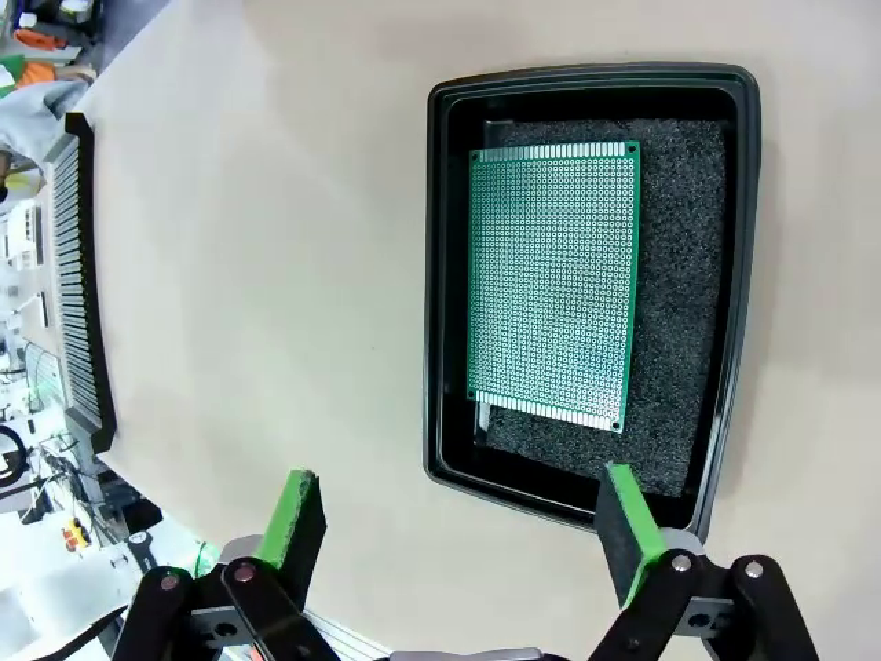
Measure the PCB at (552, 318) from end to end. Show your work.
Real size ~ 12.1 cm
Edge pixels: (551, 418), (554, 145)
Size in the image = sqrt((554 - 551)**2 + (418 - 145)**2) = 273 px
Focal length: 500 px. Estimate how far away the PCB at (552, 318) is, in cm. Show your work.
Distance = focal length * real size / size in the image = 500 * 12.1 / 273 = 22.2 cm
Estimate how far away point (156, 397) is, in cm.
48.8
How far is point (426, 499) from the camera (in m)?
0.28
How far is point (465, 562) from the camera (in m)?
0.28
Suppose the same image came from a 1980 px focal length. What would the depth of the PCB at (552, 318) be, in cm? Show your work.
Distance = focal length * real size / size in the image = 1980 * 12.1 / 273 = 87.8 cm
